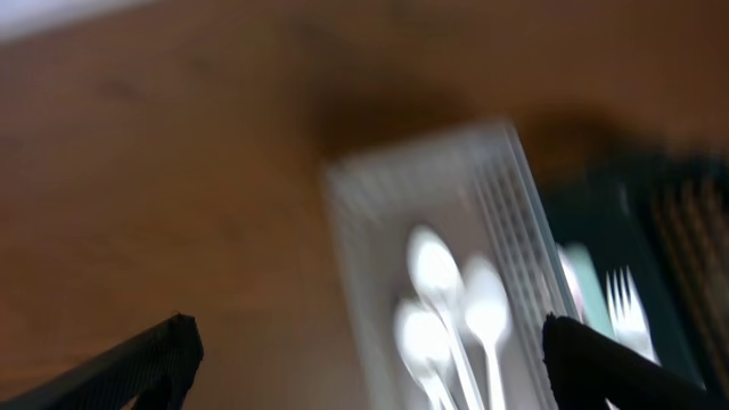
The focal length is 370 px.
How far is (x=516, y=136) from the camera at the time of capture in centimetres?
33.8

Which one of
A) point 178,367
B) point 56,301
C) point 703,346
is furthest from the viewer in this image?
point 56,301

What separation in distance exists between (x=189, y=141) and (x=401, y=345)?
0.892 feet

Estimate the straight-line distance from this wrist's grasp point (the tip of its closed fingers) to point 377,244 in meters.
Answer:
0.23

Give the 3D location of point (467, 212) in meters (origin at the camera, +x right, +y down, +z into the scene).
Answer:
(0.088, 0.006, 0.325)

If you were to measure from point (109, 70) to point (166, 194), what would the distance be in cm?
15.3

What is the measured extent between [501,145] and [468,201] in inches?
2.43

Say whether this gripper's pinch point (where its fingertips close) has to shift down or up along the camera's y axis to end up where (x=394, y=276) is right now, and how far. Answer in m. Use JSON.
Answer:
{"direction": "down", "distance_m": 0.027}

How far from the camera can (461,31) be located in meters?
0.36

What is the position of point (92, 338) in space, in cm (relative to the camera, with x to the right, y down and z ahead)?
(-24.2, 11.7, 32.3)

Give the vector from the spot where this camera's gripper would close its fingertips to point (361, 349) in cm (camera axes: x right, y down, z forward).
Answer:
(-0.4, 8.6, 21.3)

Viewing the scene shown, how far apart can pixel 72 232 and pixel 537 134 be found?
1.449 ft

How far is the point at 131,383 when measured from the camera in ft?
0.23

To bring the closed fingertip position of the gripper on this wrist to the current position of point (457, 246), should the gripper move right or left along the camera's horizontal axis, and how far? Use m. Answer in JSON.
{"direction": "right", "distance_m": 0.079}

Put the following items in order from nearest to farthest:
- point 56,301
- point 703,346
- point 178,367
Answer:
point 178,367 < point 703,346 < point 56,301

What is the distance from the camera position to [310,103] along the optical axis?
0.36 metres

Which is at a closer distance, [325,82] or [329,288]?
[329,288]

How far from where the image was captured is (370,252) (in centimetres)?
32.4

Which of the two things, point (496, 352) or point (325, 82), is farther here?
point (325, 82)

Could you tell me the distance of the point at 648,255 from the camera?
0.30 meters

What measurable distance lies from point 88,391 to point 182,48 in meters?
0.40

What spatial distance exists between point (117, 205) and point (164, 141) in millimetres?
74

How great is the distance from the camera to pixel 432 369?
0.988 feet

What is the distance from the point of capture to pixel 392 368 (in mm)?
304

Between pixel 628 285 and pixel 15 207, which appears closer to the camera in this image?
pixel 628 285

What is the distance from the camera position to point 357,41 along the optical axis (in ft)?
1.20

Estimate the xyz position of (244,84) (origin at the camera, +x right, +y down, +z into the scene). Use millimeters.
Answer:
(-122, -119, 364)
